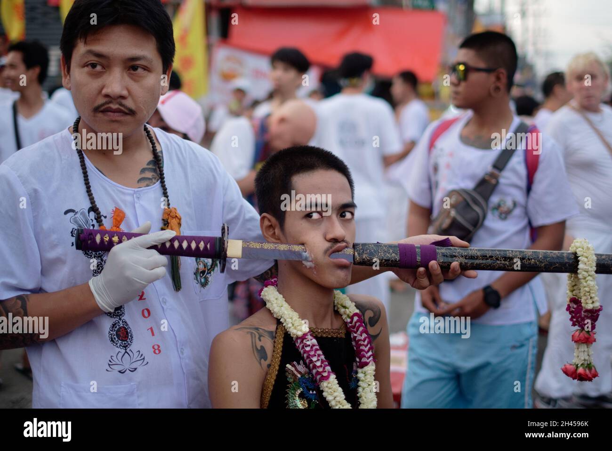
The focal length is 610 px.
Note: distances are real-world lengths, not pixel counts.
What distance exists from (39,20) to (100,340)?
15.9 m

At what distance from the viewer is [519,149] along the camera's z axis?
10.6 feet

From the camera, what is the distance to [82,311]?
73.4 inches

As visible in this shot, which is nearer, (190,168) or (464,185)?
(190,168)

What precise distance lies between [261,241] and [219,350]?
1.55 feet

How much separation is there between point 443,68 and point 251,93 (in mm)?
8750

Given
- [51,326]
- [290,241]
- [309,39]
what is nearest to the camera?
[51,326]

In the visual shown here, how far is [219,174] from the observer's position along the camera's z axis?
2326 mm

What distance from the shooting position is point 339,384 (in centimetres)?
219

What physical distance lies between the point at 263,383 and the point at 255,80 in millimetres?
13914

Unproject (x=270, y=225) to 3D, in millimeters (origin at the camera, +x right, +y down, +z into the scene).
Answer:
(-136, 2, 2326)

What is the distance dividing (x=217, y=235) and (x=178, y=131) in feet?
4.89

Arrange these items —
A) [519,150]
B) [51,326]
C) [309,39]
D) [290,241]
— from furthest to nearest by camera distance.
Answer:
[309,39] → [519,150] → [290,241] → [51,326]

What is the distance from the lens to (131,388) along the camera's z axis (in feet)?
6.42

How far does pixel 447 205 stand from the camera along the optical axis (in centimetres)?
325

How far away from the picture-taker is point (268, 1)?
16.3 metres

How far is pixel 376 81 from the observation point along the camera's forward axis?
1516 cm

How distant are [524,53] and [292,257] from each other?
37.5 metres

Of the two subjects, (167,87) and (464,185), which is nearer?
(167,87)

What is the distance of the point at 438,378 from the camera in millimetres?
3303

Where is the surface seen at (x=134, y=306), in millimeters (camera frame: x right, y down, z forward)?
(-570, 267, 2023)

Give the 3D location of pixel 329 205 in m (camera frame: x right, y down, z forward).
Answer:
(0.08, -0.07, 2.18)

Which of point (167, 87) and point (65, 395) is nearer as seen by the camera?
point (65, 395)
